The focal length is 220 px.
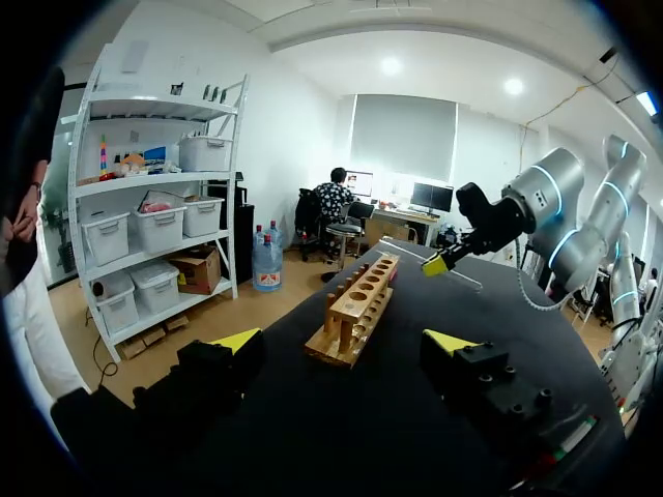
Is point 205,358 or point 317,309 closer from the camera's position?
point 205,358

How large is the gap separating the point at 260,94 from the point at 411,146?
1.97m

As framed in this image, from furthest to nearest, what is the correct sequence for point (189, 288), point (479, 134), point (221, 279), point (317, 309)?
point (479, 134) > point (221, 279) > point (189, 288) > point (317, 309)

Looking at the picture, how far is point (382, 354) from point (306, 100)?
2.89 m

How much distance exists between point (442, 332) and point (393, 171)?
277.1 cm

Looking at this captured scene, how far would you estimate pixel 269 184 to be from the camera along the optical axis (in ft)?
7.41

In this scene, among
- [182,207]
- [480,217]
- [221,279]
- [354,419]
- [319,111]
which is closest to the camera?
[354,419]

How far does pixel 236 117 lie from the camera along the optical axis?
1168 millimetres

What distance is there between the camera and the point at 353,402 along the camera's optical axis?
19.7cm

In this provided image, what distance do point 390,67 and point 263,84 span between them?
1355 mm

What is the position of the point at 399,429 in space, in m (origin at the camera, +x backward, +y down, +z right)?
(-0.162, 0.179, 0.058)

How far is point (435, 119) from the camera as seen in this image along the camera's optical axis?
2.29m

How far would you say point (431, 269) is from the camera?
310mm

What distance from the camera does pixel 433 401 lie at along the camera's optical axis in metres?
0.20

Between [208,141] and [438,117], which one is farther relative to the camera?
[438,117]

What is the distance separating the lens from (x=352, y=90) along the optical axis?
2.47 meters

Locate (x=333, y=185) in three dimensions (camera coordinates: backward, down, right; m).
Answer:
(-2.492, -0.790, -0.102)

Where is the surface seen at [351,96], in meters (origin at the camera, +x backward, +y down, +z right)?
(-2.658, -2.333, 0.149)

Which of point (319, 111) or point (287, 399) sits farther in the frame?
point (319, 111)

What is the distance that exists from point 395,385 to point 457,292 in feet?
1.20

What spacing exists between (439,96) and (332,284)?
9.540 ft

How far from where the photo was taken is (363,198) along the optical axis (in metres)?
2.90

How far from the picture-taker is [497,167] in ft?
6.95
